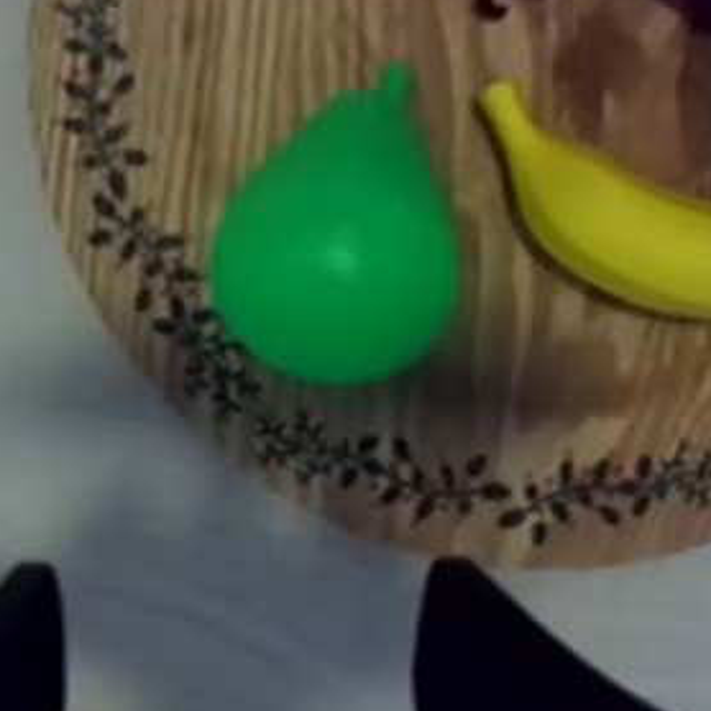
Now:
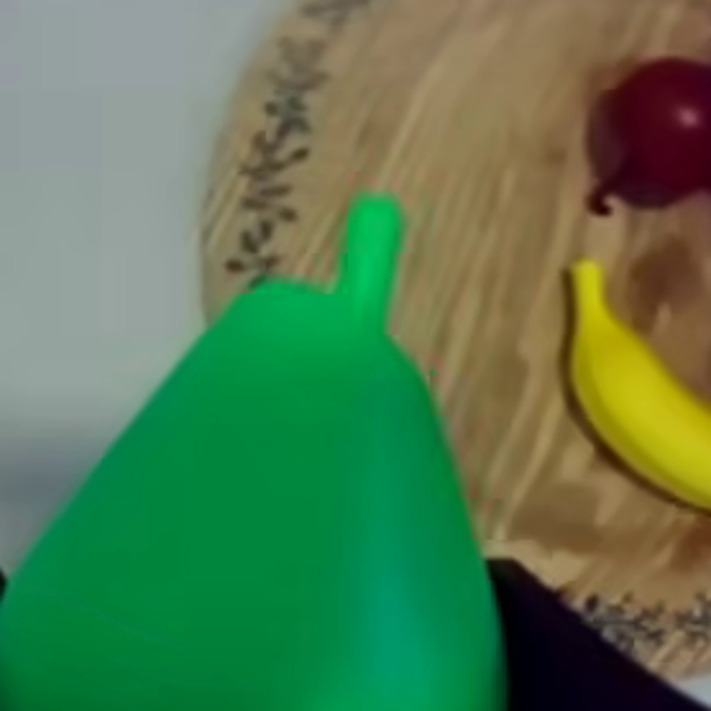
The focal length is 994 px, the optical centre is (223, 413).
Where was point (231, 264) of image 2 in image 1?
[94, 237]
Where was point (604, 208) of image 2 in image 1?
[497, 9]
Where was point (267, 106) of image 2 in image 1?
[68, 44]
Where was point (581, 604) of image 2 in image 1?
[632, 472]
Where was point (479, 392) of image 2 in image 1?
hidden
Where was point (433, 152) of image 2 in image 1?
[273, 20]
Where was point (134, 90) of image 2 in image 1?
out of view
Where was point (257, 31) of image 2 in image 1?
out of view
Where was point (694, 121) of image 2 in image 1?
out of view
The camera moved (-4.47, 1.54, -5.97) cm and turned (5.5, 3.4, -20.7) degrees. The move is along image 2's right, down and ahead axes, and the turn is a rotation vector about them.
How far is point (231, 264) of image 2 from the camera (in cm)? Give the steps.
Match in image 1: (94, 237)
Lens distortion: small
Corrected for the turn = (94, 237) rotated by (-5.5, -3.4, 20.7) degrees = (90, 287)
Disparity in x = 90 - 231 = -141 px
Pixels from centre = 90 - 223 = -133 px
Depth = (focal length × move right - pixels from centre × move ahead) / disparity = (994 × (-4.47) - (-133) × (-5.97)) / (-141) = (-4443.18 - 794.01) / (-141) = -5237.19 / (-141) = 37.1 cm
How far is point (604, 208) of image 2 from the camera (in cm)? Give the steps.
Match in image 1: (497, 9)
Lens distortion: too large to triangulate
Estimated depth ≈ 35.6 cm
